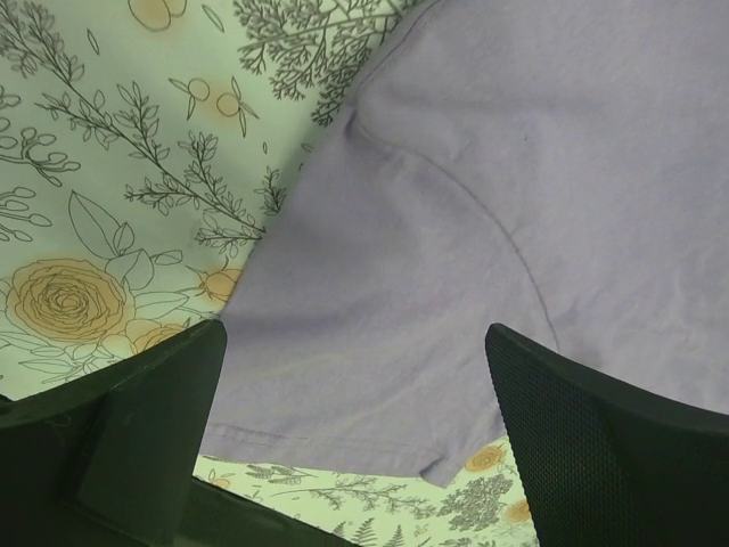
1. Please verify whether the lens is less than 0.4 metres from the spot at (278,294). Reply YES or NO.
YES
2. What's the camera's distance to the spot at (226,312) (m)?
0.179 metres
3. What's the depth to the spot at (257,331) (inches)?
7.4 inches
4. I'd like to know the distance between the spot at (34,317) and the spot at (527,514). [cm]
36.9 centimetres
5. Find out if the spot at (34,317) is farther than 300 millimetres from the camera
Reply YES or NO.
NO
